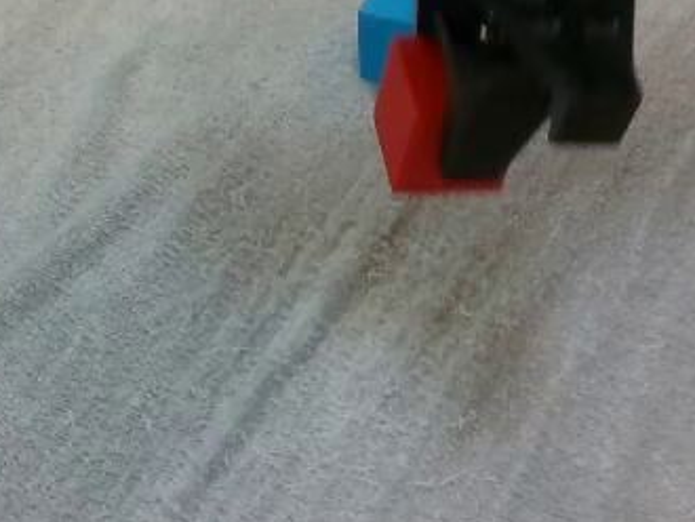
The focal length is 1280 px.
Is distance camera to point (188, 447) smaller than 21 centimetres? nope
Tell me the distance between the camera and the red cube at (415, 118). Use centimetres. 38.8
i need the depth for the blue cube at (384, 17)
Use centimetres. 57.7
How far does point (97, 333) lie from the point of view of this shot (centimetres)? 50.1
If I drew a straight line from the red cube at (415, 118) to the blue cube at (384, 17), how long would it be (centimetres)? 20.0
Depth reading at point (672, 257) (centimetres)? 50.6
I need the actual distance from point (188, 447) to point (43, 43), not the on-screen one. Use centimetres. 26.9
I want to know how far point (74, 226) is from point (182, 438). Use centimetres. 12.8
